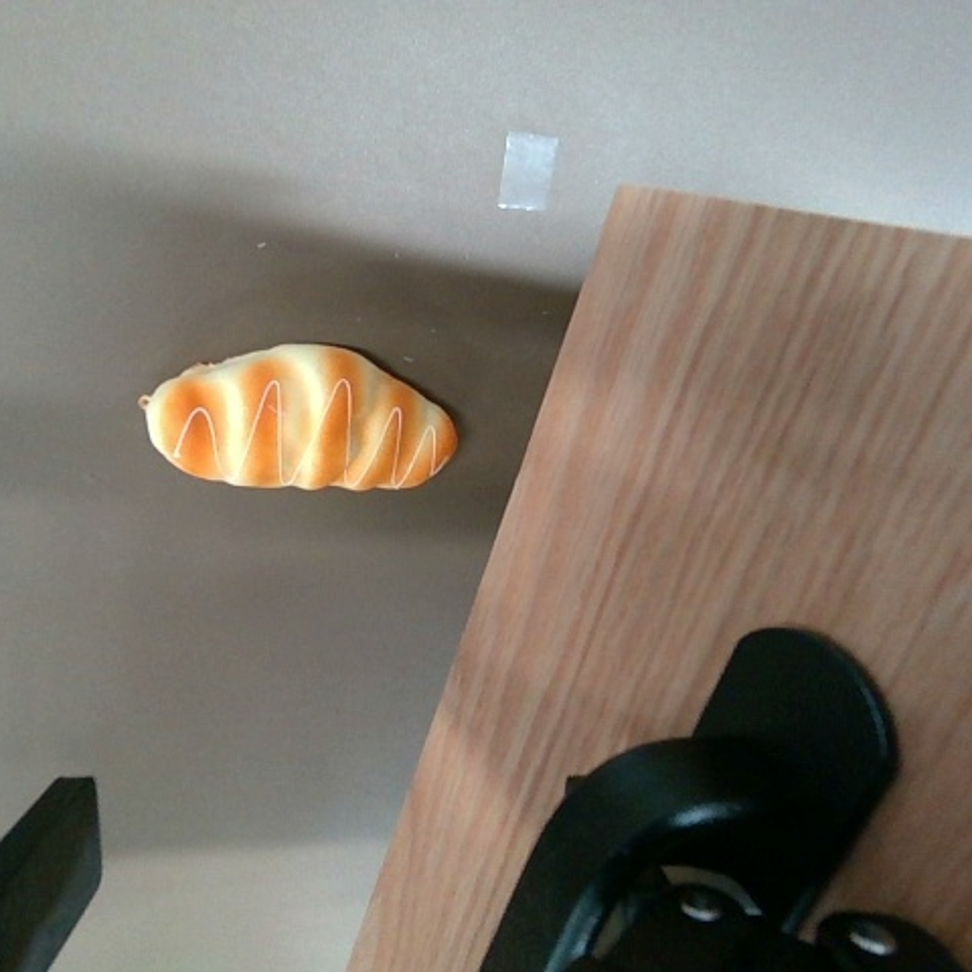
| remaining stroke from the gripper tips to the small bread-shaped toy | 161 mm |
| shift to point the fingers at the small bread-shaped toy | 17 mm left, then 59 mm up |
